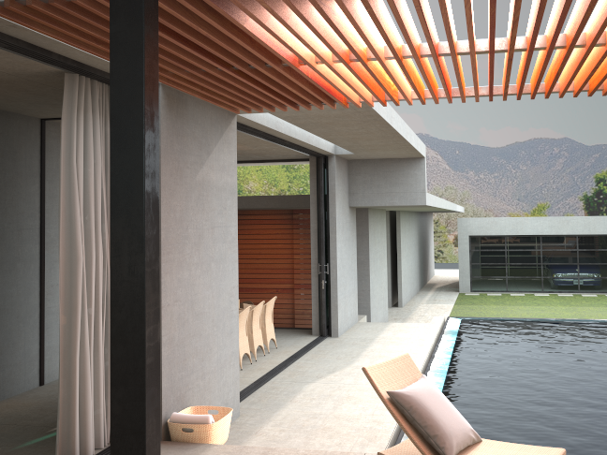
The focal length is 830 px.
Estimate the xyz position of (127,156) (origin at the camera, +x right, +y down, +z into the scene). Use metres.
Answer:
(-0.57, -0.23, 2.64)

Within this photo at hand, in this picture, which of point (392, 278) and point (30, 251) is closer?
point (30, 251)

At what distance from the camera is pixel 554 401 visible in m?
9.78

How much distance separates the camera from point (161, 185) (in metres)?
6.90

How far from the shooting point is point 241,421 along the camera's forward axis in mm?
8817

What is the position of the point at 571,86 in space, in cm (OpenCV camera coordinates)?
(218, -115, 676)

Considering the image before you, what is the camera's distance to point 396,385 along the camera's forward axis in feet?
18.8

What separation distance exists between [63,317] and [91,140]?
139 centimetres

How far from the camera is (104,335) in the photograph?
22.1 feet

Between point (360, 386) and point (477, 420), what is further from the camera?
point (360, 386)

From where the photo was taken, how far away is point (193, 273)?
7.65 meters

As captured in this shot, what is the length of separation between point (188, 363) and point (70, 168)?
2.24 meters

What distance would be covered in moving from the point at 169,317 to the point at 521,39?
373cm

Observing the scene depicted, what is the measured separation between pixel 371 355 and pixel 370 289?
611 centimetres

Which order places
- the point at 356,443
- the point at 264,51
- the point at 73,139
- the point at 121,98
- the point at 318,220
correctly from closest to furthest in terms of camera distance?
the point at 121,98 < the point at 264,51 < the point at 73,139 < the point at 356,443 < the point at 318,220

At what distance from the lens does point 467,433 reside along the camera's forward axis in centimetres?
563

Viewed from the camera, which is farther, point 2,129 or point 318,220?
point 318,220

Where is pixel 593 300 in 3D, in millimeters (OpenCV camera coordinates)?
(9583, 2370, 28164)

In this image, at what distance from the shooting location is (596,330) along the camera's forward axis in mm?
15791

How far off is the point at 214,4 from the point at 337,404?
6.70m

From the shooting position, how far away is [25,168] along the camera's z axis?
8779 mm

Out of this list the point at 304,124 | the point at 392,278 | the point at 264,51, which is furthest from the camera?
the point at 392,278

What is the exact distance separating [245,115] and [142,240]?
6853 mm
